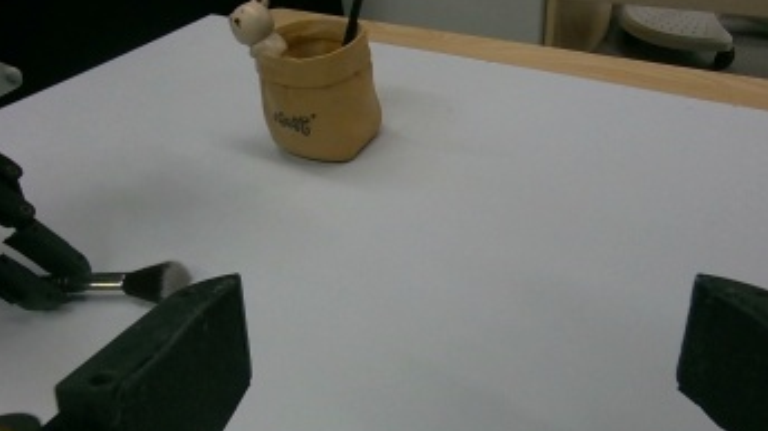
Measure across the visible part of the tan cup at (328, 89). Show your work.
Physical size ≈ 7.7 cm
Opposite edges: (262, 99), (372, 83)
Size in pixels = √((372 − 262)² + (99 − 83)²) = 111 px
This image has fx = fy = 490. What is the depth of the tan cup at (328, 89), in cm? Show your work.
Depth = focal length × physical size ÷ size in pixels = 490 × 7.7 ÷ 111 = 34.0 cm
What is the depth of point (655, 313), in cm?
23.0
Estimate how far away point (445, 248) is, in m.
0.28
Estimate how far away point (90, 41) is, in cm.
95.2
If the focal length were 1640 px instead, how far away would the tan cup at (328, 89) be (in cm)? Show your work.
Depth = focal length × physical size ÷ size in pixels = 1640 × 7.7 ÷ 111 = 113.8 cm
